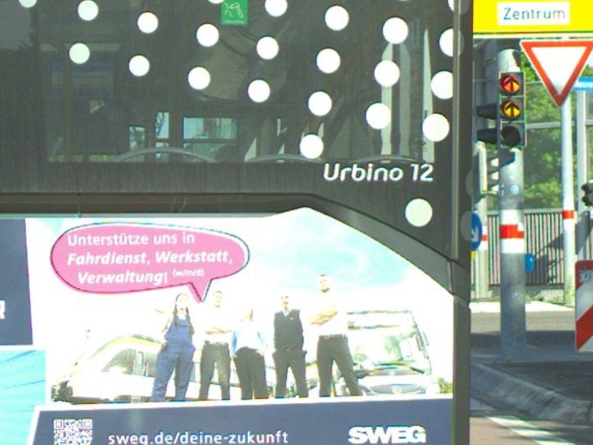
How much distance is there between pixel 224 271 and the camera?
29.7 feet

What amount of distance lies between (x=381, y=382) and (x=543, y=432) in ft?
41.1

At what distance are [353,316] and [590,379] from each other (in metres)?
16.8

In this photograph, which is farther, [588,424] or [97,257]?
[588,424]

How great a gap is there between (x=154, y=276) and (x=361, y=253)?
750 millimetres

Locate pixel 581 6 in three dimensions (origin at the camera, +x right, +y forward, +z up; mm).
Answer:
(3059, 30914, 2305)

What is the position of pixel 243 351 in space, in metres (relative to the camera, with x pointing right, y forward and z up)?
(-0.17, 9.05, -0.40)

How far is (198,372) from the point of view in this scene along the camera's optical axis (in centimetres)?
906

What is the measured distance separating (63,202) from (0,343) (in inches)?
19.3

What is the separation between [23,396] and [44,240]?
497mm

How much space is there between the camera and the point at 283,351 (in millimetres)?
9060

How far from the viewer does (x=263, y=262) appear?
9067 millimetres

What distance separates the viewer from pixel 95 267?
944cm

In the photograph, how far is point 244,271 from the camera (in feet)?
29.7

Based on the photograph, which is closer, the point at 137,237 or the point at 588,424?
the point at 137,237

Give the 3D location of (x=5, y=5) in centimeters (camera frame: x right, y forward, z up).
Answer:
(-92, 899, 68)

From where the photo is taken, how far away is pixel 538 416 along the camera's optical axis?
23.4 m

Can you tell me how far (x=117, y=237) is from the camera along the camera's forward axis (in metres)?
9.27

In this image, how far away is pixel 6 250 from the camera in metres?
8.98

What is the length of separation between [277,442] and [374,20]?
1.37m
